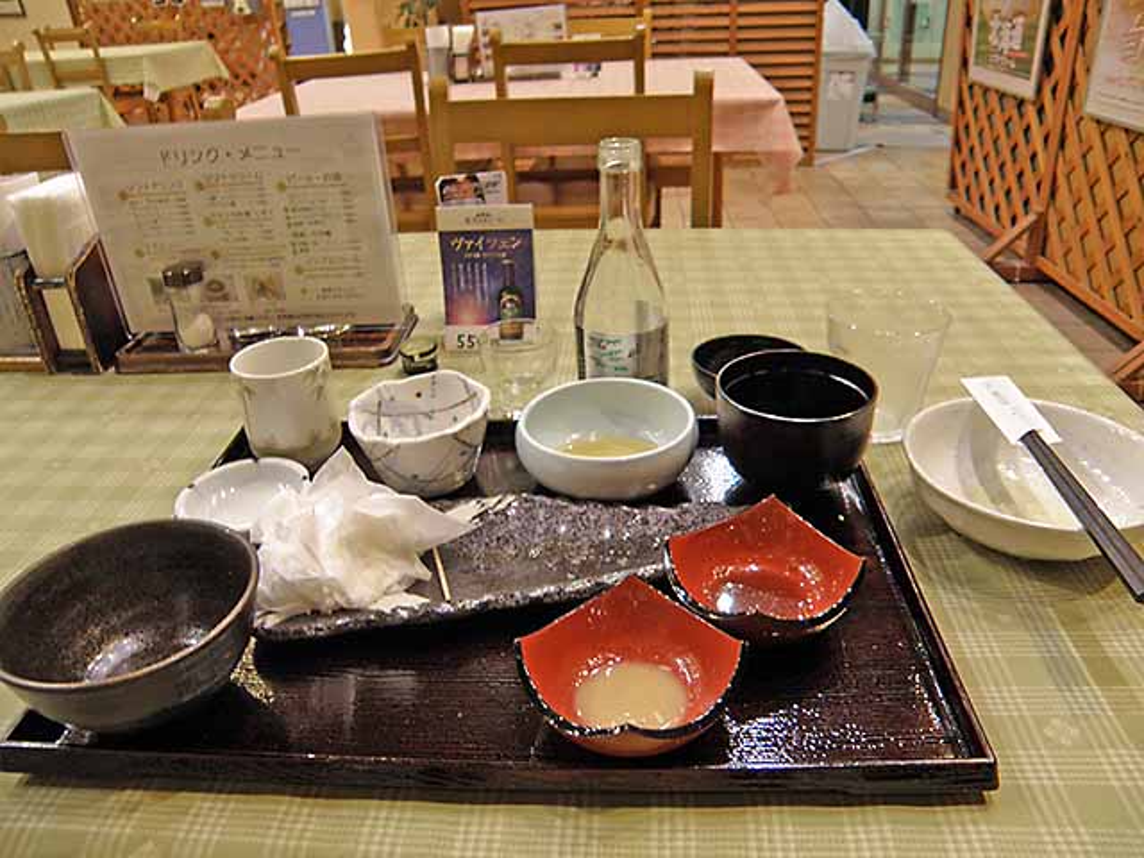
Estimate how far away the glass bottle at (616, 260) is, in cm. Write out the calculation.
Edge pixels: (620, 137), (620, 377)
Actual size: about 17.2 cm
Apparent size = 377 - 137 = 240 px
Focal length: about 860 px
Distance from the camera = focal length * actual size / apparent size = 860 * 17.2 / 240 = 61.6 cm
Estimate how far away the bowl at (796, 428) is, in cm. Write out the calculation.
Edge pixels: (716, 412), (875, 412)
Actual size: about 10.4 cm
Apparent size = 875 - 716 = 159 px
Distance from the camera = focal length * actual size / apparent size = 860 * 10.4 / 159 = 56.3 cm
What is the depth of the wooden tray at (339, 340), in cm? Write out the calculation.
Edge pixels: (116, 365), (412, 334)
Actual size: about 30.1 cm
Apparent size = sqrt((412 - 116)^2 + (365 - 334)^2) = 298 px
Distance from the camera = focal length * actual size / apparent size = 860 * 30.1 / 298 = 86.9 cm
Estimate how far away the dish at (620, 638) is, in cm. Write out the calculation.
Edge pixels: (550, 725), (720, 629)
Actual size: about 8.6 cm
Apparent size = sqrt((720 - 550)^2 + (725 - 629)^2) = 195 px
Distance from the camera = focal length * actual size / apparent size = 860 * 8.6 / 195 = 37.9 cm
